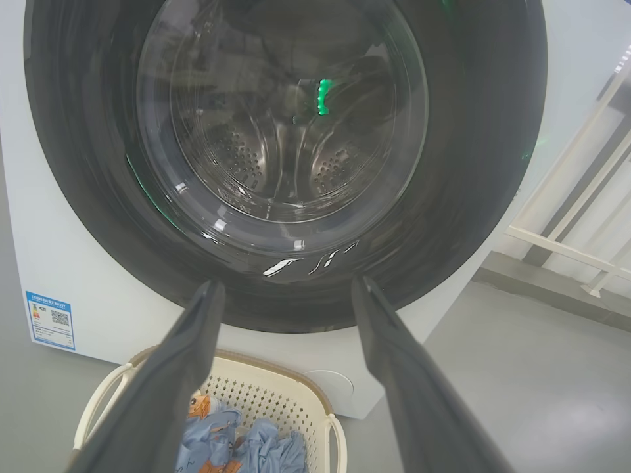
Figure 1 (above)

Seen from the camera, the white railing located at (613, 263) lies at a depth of 1453 millimetres.
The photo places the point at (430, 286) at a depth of 380 millimetres.
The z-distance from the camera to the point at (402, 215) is 369 millimetres.
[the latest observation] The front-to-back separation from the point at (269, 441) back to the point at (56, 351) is 100 millimetres.
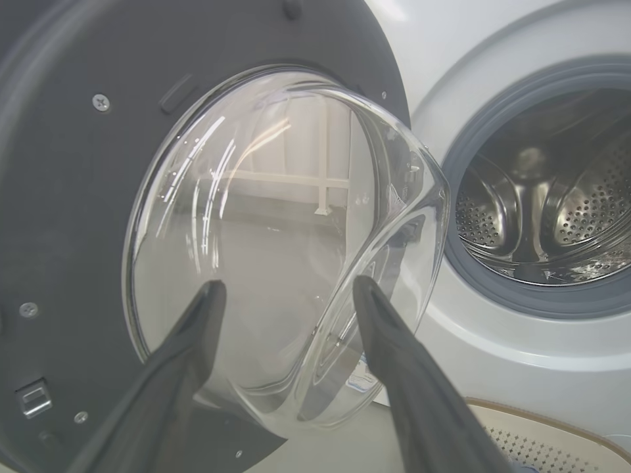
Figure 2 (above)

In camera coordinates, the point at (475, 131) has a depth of 438 millimetres.
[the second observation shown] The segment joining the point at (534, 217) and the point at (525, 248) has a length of 73 millimetres.
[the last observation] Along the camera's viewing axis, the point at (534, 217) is 741 millimetres out.
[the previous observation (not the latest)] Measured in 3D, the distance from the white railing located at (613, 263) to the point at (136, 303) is 1876 millimetres.
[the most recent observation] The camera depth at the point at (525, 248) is 759 millimetres.
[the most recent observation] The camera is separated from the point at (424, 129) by 463 millimetres.
